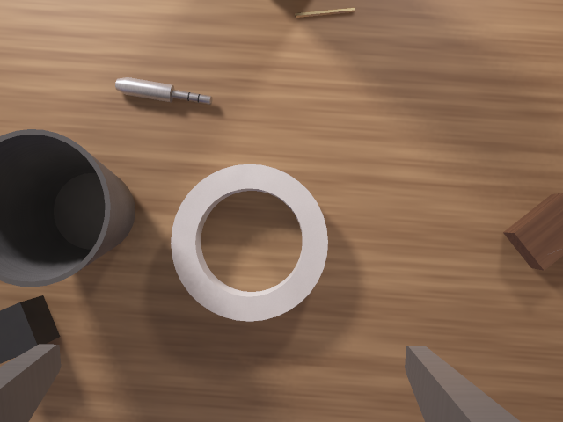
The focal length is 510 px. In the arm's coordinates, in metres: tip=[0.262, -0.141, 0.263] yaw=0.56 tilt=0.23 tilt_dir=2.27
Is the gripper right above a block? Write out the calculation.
Block: pixel (540, 233)
Where the gripper would land: (263, 277)
Error right in the picture ≈ 0.197 m
Error up in the picture ≈ 0.036 m
Picture right, in the arm's axes = (cos(yaw), sin(yaw)) = (cos(0.56), sin(0.56)) = (0.847, 0.531)
Picture up, in the arm's axes = (-sin(yaw), cos(yaw)) = (-0.531, 0.847)
Move = error right × picture right + error up × picture up = 0.197 × (0.847, 0.531) + 0.036 × (-0.531, 0.847) = (0.148, 0.135) m
New position = tip + move = (0.262, -0.141) + (0.148, 0.135) = (0.410, -0.006) m
Length of the move = √(0.148² + 0.135²) = 0.200 m
Lined up (within 0.02 m)? 0.200 ≥ 0.02, so no
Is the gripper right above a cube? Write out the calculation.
Cube: pixel (25, 327)
Where the gripper would land: (263, 277)
Error right in the picture ≈ -0.160 m
Error up in the picture ≈ -0.032 m
Picture right, in the arm's axes = (cos(yaw), sin(yaw)) = (cos(0.56), sin(0.56)) = (0.847, 0.531)
Picture up, in the arm's axes = (-sin(yaw), cos(yaw)) = (-0.531, 0.847)
Move = error right × picture right + error up × picture up = -0.160 × (0.847, 0.531) + (-0.032) × (-0.531, 0.847) = (-0.119, -0.112) m
New position = tip + move = (0.262, -0.141) + (-0.119, -0.112) = (0.143, -0.253) m
Length of the move = √((-0.119)² + (-0.112)²) = 0.163 m
Lined up (within 0.02 m)? 0.163 ≥ 0.02, so no
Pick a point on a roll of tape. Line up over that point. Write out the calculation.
Roll of tape: pixel (201, 273)
Where the gripper would land: (263, 277)
Error right in the picture ≈ -0.042 m
Error up in the picture ≈ 0.004 m
Picture right, in the arm's axes = (cos(yaw), sin(yaw)) = (cos(0.56), sin(0.56)) = (0.847, 0.531)
Picture up, in the arm's axes = (-sin(yaw), cos(yaw)) = (-0.531, 0.847)
Move = error right × picture right + error up × picture up = -0.042 × (0.847, 0.531) + 0.004 × (-0.531, 0.847) = (-0.038, -0.019) m
New position = tip + move = (0.262, -0.141) + (-0.038, -0.019) = (0.224, -0.160) m
Length of the move = √((-0.038)² + (-0.019)²) = 0.042 m
Already lined up (within 0.02 m)? 0.042 ≥ 0.02, so no
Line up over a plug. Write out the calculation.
Plug: pixel (157, 90)
Where the gripper would land: (263, 277)
Error right in the picture ≈ -0.078 m
Error up in the picture ≈ 0.136 m
Picture right, in the arm's axes = (cos(yaw), sin(yaw)) = (cos(0.56), sin(0.56)) = (0.847, 0.531)
Picture up, in the arm's axes = (-sin(yaw), cos(yaw)) = (-0.531, 0.847)
Move = error right × picture right + error up × picture up = -0.078 × (0.847, 0.531) + 0.136 × (-0.531, 0.847) = (-0.138, 0.074) m
New position = tip + move = (0.262, -0.141) + (-0.138, 0.074) = (0.124, -0.067) m
Length of the move = √((-0.138)² + 0.074²) = 0.157 m
Already lined up (within 0.02 m)? 0.157 ≥ 0.02, so no
